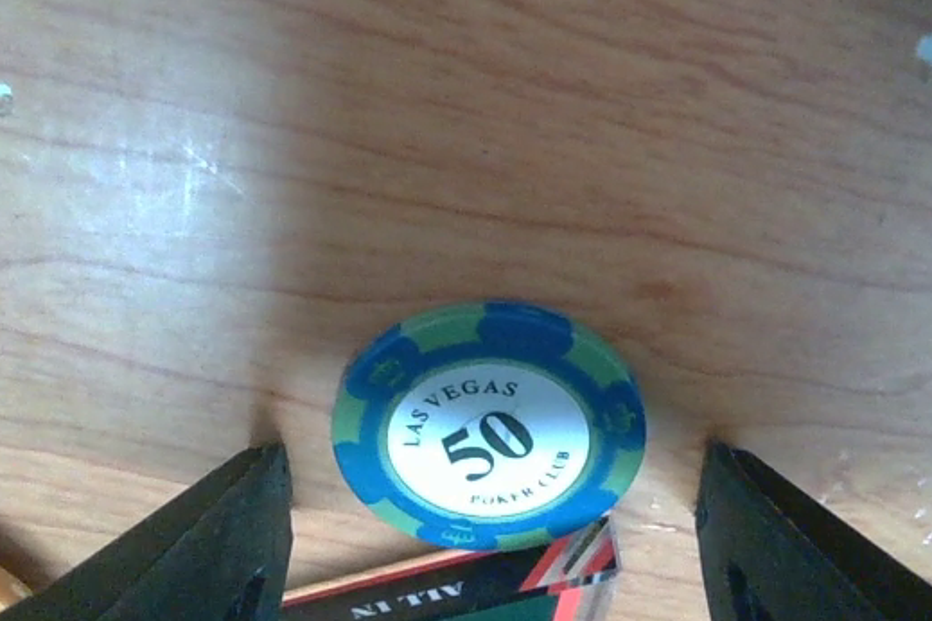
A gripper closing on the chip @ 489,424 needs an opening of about 0.039m.
